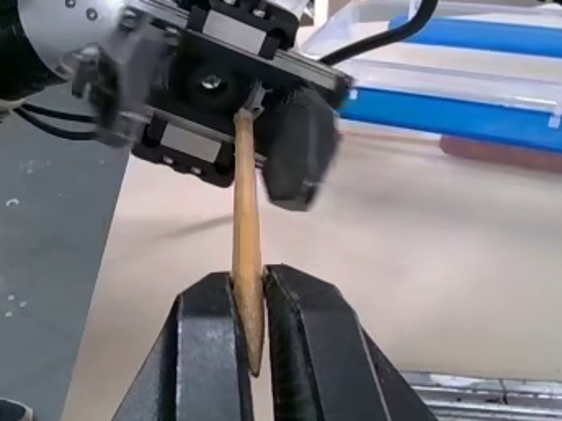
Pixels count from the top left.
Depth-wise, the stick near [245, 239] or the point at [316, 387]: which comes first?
point at [316, 387]
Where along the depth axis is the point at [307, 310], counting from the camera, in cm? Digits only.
7.9
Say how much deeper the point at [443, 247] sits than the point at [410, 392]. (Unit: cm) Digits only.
30.4
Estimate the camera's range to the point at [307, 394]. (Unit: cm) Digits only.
6.8
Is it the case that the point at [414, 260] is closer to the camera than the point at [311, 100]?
no
